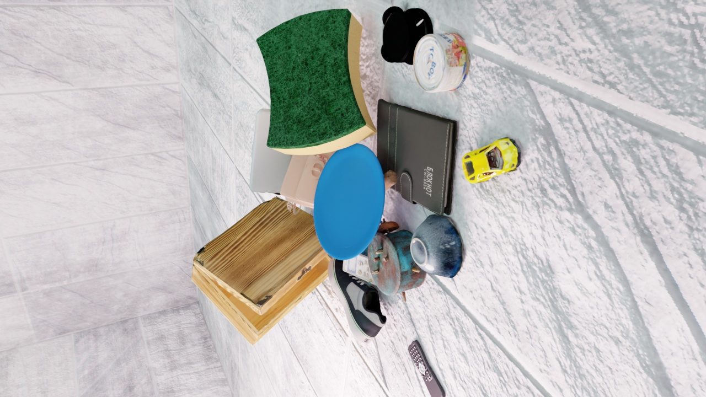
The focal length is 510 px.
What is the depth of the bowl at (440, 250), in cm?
85.2
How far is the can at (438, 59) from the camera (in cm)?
75.8
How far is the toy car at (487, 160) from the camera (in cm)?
71.0
